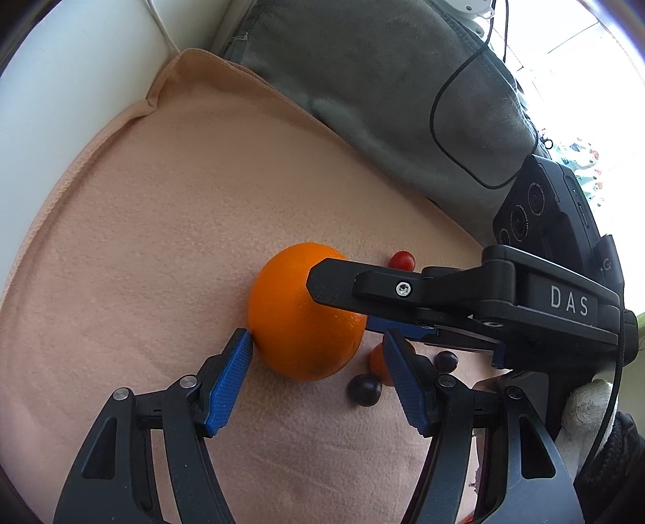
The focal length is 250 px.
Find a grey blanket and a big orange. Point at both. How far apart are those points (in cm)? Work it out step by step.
Grey blanket: pixel (368, 66), depth ≈ 16.9 cm
Big orange: pixel (303, 339), depth ≈ 10.3 cm
Difference across the image ≈ 22.0 cm
Depth difference = 16.9 - 10.3 = 6.6 cm
Straight-line distance = √(difference across the image² + depth difference²) = √(22.0² + 6.6²) = 23.0 cm
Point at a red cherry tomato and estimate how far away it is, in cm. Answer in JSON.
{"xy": [402, 260], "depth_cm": 21.1}
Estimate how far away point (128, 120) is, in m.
0.12
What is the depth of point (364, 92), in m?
0.20
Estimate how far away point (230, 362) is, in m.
0.09
